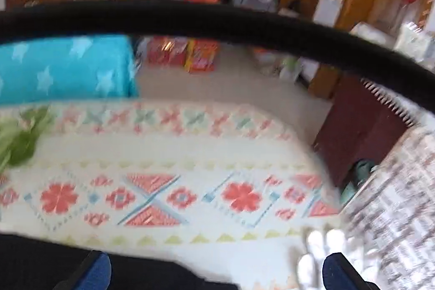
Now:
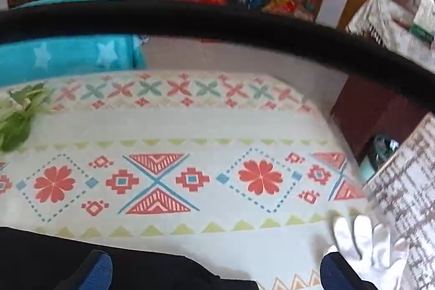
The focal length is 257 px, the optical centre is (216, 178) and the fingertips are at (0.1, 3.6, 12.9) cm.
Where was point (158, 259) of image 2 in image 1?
[152, 264]
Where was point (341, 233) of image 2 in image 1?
[315, 244]
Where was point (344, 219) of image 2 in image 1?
[318, 232]
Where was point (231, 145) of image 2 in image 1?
[216, 169]
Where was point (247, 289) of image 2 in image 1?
out of view
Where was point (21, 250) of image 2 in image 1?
[25, 255]
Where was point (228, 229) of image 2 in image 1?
[213, 240]
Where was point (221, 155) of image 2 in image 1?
[208, 177]
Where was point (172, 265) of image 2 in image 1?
[165, 269]
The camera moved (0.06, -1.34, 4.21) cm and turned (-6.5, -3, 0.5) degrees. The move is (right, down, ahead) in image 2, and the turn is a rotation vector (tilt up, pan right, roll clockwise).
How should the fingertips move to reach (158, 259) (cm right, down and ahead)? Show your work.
In image 1: (152, 264)
Lens distortion: small
Corrected for the turn = (152, 264) rotated by (6.5, 3, -0.5) degrees = (168, 232)
Parallax in y = 232 - 259 = -27 px
Pixels from centre = 232 - 178 = 54 px
Depth = (focal length * move down - pixels from centre * move ahead) / parallax = (257 * (-1.34) - 54 * 4.21) / (-27) = (-344.38 - 227.34) / (-27) = -571.72 / (-27) = 21.2 cm
Right of the camera ≈ -5.0 cm
Down from the camera ≈ 7.0 cm
From the fingertips = (right, down, depth) - fingertips = (-5.0, 7.0, 21.2) - (0.1, 3.6, 12.9) = (-5.1, 3.4, 8.3) cm
Between the fingers? no
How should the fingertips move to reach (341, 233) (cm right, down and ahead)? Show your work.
In image 1: (315, 244)
Lens distortion: large, but it mostly cancels out here
Corrected for the turn = (315, 244) rotated by (6.5, 3, -0.5) degrees = (329, 214)
Parallax in y = 214 - 233 = -19 px
Pixels from centre = 214 - 178 = 36 px
Depth = (focal length * move down - pixels from centre * move ahead) / parallax = (257 * (-1.34) - 36 * 4.21) / (-19) = (-344.38 - 151.56) / (-19) = -495.94 / (-19) = 26.1 cm
Right of the camera ≈ 14.2 cm
Down from the camera ≈ 6.2 cm
From the fingertips = (right, down, depth) - fingertips = (14.2, 6.2, 26.1) - (0.1, 3.6, 12.9) = (14.1, 2.6, 13.2) cm
Between the fingers? no
